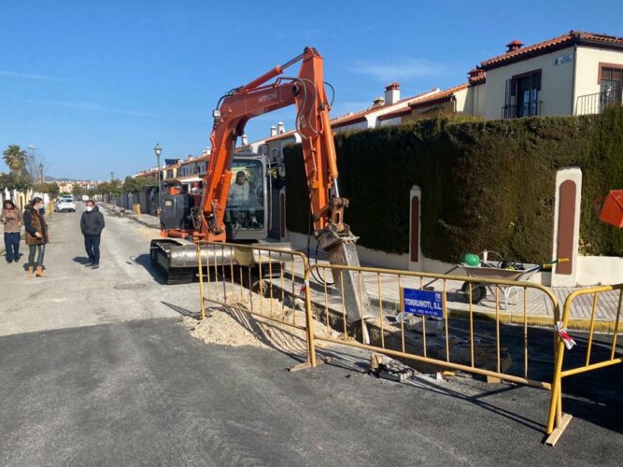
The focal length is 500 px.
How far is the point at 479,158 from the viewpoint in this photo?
1034 centimetres

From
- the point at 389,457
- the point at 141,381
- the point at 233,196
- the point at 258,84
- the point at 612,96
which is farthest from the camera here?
the point at 612,96

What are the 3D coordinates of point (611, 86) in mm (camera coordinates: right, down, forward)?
(10285, -5049, 17305)

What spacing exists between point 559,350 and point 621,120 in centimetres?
780

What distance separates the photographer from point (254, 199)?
12.3 m

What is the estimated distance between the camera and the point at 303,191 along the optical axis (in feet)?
56.8

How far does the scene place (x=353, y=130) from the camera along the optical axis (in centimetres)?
1414

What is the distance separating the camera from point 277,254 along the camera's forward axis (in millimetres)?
10932

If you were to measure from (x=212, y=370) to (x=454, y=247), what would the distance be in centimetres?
685

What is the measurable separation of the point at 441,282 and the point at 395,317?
9.46 feet

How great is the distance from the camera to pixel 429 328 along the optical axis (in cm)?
660

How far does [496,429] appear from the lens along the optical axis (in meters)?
4.00

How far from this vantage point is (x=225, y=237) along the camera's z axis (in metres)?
11.7

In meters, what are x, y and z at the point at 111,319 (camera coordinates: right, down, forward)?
(-3.11, 1.34, 7.78)

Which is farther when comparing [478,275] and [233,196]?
[233,196]

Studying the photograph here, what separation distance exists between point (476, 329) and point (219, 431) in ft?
15.2

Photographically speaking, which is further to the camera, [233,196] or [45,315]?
[233,196]

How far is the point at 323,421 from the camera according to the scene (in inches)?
164

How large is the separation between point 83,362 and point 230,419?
8.01ft

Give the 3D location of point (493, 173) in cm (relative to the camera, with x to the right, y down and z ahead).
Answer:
(369, -122, 1021)

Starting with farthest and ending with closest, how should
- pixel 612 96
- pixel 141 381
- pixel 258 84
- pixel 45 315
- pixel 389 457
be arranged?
1. pixel 612 96
2. pixel 258 84
3. pixel 45 315
4. pixel 141 381
5. pixel 389 457

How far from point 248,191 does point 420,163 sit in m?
4.16

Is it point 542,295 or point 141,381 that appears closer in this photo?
point 141,381
